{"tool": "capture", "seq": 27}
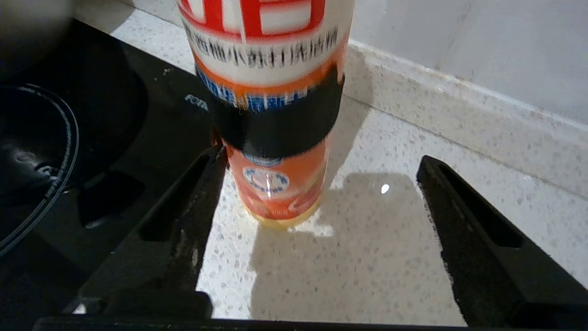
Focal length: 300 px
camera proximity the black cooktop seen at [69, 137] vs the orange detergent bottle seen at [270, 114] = the orange detergent bottle
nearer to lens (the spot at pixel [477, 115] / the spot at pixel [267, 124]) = the spot at pixel [267, 124]
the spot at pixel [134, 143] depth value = 9 inches
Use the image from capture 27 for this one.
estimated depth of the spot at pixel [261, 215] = 7 inches
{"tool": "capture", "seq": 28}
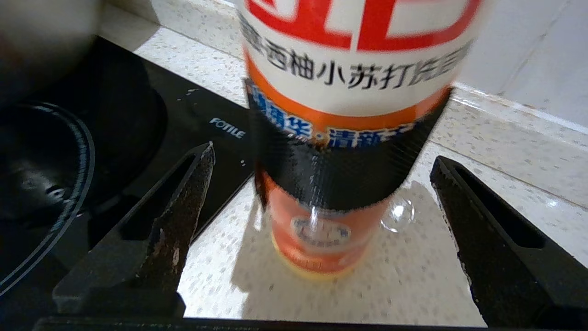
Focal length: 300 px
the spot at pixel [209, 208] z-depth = 7 inches
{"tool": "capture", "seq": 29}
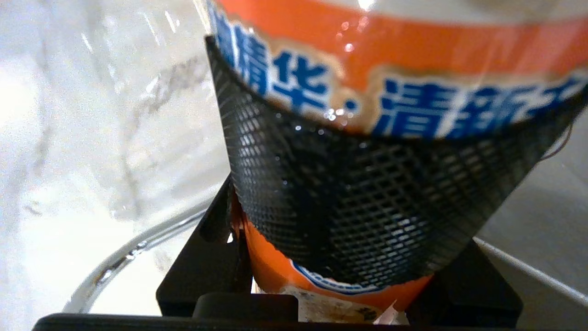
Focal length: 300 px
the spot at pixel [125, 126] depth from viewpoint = 16 inches
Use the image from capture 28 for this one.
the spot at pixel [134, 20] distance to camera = 12 inches
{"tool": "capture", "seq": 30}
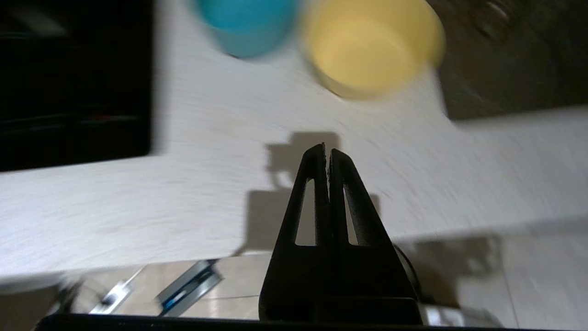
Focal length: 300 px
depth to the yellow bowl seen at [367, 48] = 12 inches
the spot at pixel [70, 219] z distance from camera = 11 inches
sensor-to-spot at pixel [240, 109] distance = 12 inches
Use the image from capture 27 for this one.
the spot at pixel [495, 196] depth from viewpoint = 8 inches
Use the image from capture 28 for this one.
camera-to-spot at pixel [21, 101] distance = 9 inches
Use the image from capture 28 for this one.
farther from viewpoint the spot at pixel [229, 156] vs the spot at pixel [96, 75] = the spot at pixel [96, 75]
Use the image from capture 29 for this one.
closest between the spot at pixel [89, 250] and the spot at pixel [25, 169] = the spot at pixel [25, 169]
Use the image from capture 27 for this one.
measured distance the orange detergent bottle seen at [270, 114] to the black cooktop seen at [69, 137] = 8 inches
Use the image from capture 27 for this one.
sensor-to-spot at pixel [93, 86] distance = 10 inches
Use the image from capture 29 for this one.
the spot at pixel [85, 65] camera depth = 14 inches
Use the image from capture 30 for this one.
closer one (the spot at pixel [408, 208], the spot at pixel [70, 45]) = the spot at pixel [408, 208]
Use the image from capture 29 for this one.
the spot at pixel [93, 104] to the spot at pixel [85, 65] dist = 2 inches
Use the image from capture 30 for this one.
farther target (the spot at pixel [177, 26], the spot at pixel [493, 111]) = the spot at pixel [177, 26]
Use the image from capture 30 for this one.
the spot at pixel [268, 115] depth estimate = 12 inches
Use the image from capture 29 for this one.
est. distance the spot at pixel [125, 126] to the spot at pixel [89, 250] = 8 inches
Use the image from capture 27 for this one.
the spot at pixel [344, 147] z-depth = 8 inches
